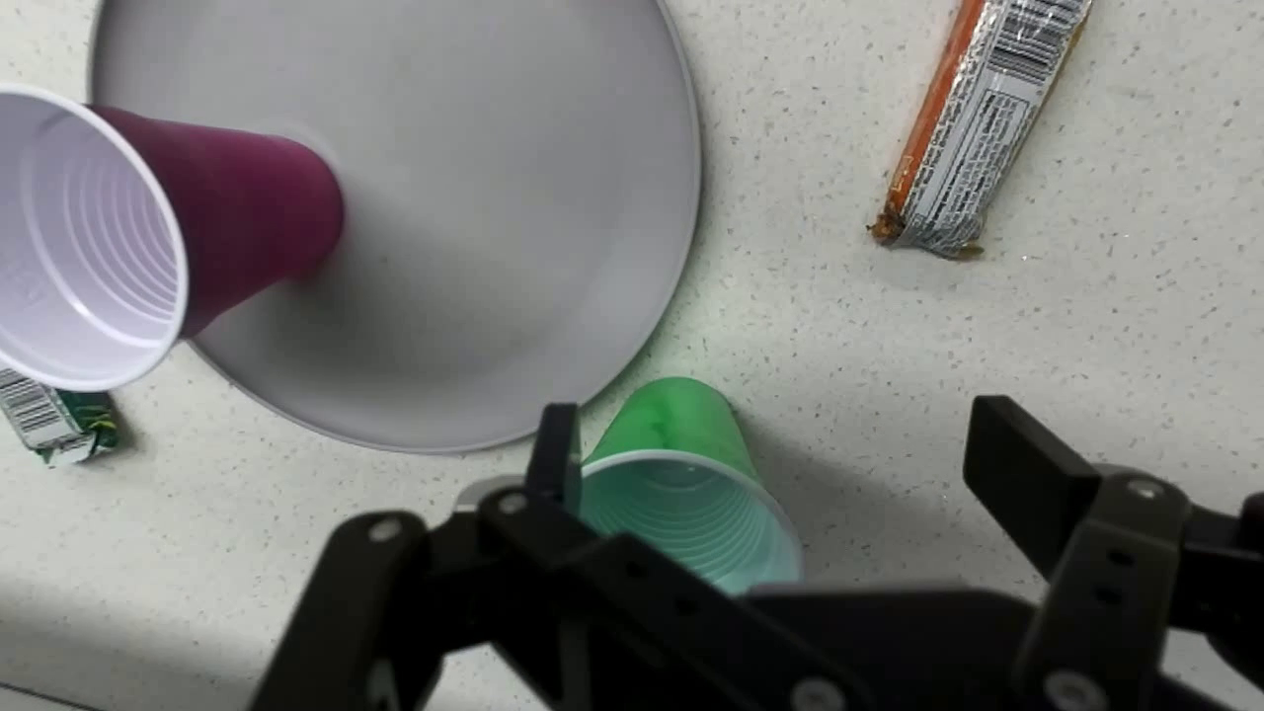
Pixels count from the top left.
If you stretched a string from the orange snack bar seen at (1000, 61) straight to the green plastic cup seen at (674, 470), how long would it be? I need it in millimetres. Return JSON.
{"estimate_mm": 216}
